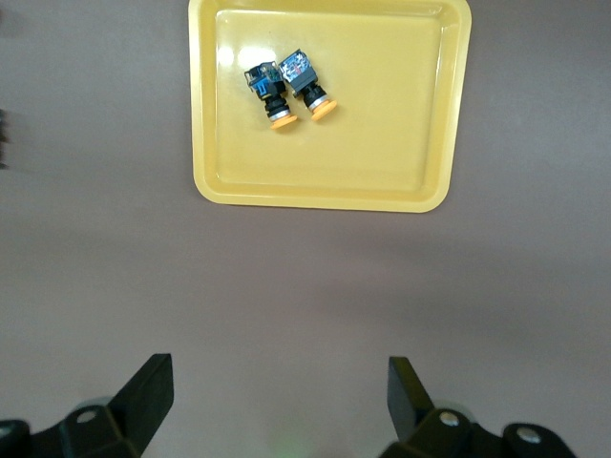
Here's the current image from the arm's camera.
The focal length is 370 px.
the surface at (60, 125) z distance from camera ... 49.1 centimetres
spatial distance the surface at (43, 206) to the surface at (5, 333) ... 21.7 centimetres
measured depth of the surface at (5, 333) ... 56.2 centimetres
direct distance the surface at (112, 309)–the surface at (60, 125) ... 26.9 centimetres
the surface at (68, 99) distance from viewpoint ... 48.3 centimetres
